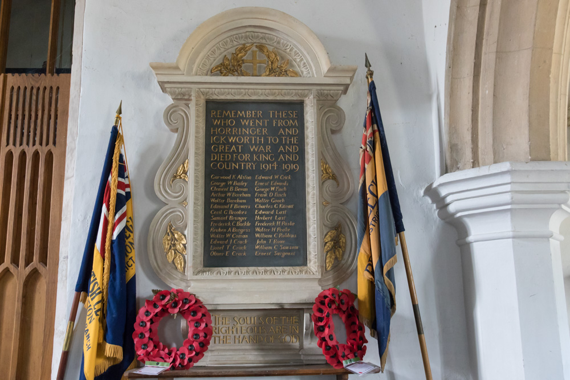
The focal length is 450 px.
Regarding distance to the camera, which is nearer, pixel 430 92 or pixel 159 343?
pixel 159 343

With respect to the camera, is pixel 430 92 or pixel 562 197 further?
pixel 430 92

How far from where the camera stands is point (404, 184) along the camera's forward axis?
2.93 meters

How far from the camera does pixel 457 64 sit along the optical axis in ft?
9.07

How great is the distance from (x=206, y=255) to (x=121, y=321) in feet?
1.90

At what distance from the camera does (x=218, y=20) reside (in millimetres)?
2883

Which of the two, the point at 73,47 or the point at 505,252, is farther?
the point at 73,47

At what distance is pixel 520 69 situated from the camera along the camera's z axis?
2549 millimetres

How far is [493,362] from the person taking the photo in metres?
2.42

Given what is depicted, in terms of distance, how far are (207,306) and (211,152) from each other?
3.03 feet

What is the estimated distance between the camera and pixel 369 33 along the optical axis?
3.12m

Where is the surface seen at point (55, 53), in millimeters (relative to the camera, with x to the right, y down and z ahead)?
(-1725, -1029, 3396)

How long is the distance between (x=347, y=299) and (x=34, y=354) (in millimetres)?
2076

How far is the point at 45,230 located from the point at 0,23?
167cm

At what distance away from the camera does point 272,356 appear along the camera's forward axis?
256 cm

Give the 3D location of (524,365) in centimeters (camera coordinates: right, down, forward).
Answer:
(120, 88, 226)

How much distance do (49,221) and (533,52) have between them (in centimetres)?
322

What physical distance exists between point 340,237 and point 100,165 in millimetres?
1557

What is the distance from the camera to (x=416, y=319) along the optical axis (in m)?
2.50

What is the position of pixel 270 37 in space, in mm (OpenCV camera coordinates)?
(-95, -998, 2963)

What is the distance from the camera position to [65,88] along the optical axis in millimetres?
3293
